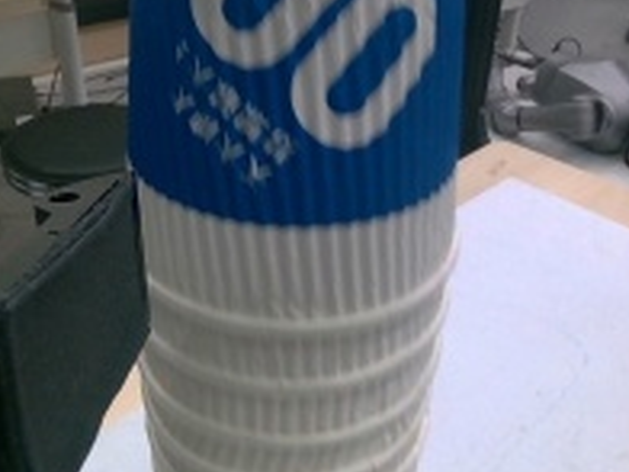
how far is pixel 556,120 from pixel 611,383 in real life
The distance is about 1.64 metres.
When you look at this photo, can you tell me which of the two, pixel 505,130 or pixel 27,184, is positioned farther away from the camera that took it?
Pixel 505,130.
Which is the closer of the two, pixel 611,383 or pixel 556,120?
The closer one is pixel 611,383.
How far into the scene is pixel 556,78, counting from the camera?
Its depth is about 2.09 metres.
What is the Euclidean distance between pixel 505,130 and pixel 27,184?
It comes to 1.46 metres.
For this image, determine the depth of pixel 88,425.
The depth is 0.08 metres.
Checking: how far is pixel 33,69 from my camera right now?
Pixel 33,69 sits about 1.90 metres away.
